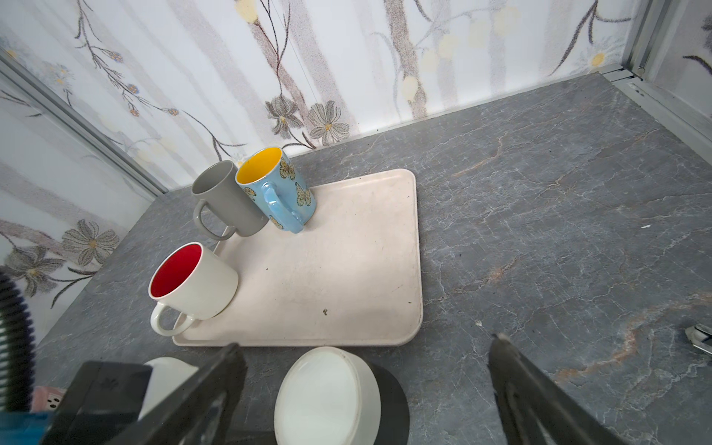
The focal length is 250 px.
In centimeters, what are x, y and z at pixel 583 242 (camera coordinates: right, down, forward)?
(24.0, 3.0, 27.7)

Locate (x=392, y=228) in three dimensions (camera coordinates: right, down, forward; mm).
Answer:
(40, 21, 372)

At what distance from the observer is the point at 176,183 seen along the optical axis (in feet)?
2.560

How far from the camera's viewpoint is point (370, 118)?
585 mm

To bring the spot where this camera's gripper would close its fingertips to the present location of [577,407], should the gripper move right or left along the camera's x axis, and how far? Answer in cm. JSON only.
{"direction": "right", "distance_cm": 5.5}

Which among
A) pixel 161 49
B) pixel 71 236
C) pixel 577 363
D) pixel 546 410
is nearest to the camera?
pixel 546 410

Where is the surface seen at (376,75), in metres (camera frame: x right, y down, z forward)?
(0.023, -0.270, 0.522)

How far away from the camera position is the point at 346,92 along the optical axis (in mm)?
551

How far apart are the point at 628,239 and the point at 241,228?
54.2 centimetres

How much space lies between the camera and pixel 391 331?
0.933 ft

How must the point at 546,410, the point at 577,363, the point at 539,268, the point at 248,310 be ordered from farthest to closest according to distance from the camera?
the point at 248,310 → the point at 539,268 → the point at 577,363 → the point at 546,410

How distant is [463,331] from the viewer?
263mm

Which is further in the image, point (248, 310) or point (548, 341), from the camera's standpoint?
point (248, 310)

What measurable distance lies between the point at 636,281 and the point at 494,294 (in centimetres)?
12.5

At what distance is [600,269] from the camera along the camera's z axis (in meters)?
0.256

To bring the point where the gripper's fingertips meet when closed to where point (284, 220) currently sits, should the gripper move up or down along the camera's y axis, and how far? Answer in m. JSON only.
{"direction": "up", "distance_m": 0.042}

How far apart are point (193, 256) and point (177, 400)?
388 millimetres

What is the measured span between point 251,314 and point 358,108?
44.3 cm

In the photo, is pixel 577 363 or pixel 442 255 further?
pixel 442 255

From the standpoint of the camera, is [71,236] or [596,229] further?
[71,236]

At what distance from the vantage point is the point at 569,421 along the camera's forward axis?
6.0 cm

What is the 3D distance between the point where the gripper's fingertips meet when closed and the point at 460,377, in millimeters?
197

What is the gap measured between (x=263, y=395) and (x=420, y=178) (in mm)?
354

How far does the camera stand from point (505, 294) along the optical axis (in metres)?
0.271

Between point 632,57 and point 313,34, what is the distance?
578 millimetres

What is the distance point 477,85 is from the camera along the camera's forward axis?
0.518 meters

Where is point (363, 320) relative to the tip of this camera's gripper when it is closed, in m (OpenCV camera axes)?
(-0.001, 0.069, 0.208)
